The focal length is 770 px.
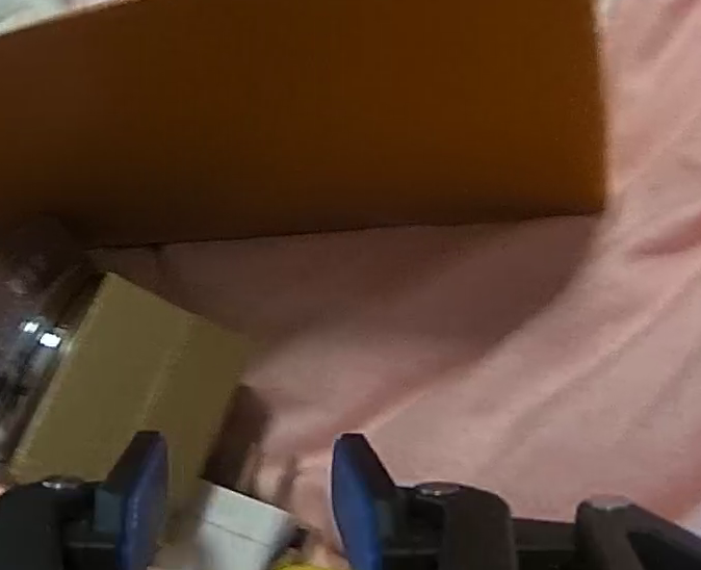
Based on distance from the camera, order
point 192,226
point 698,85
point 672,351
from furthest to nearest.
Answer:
point 192,226 > point 698,85 > point 672,351

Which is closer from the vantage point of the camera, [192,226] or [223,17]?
[223,17]

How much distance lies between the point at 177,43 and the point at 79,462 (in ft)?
0.333

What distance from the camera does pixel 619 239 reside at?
0.202m

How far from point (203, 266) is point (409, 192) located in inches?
3.16

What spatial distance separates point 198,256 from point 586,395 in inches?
5.54

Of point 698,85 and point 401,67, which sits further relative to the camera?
point 698,85

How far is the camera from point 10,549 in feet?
0.251

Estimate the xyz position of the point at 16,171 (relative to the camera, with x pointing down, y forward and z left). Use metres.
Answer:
(-0.035, 0.223, 0.102)

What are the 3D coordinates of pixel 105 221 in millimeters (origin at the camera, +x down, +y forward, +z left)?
(-22, 252, 82)

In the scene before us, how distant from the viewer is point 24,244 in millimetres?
240

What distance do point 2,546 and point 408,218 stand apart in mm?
174

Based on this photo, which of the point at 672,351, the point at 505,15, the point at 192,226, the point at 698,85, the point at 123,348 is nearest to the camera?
the point at 505,15

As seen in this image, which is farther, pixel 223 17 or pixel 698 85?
pixel 698 85

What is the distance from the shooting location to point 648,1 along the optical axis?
235mm

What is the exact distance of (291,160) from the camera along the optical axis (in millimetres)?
207

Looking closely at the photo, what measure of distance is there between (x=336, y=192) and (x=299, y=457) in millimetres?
76

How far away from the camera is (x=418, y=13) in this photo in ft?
0.488

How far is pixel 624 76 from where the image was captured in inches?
9.06

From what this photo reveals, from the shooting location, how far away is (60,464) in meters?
0.176

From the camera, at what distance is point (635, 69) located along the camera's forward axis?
0.229m

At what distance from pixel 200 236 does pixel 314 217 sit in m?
0.045

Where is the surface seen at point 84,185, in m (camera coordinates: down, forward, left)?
(-0.031, 0.229, 0.081)
